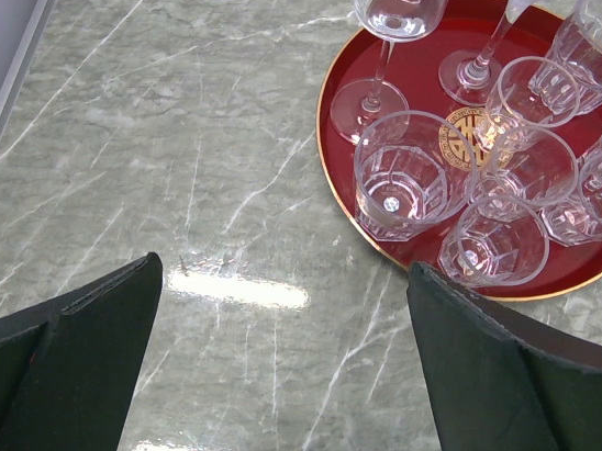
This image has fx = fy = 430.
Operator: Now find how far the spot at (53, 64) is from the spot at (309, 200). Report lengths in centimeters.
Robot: Estimated: 29.1 centimeters.
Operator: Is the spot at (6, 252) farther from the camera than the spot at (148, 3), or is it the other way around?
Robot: Farther: the spot at (148, 3)
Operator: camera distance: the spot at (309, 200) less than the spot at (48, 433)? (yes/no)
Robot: No.
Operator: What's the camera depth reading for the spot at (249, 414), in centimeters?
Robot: About 33.1 centimeters.
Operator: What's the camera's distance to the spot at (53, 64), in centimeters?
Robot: It's about 42.0 centimeters away.
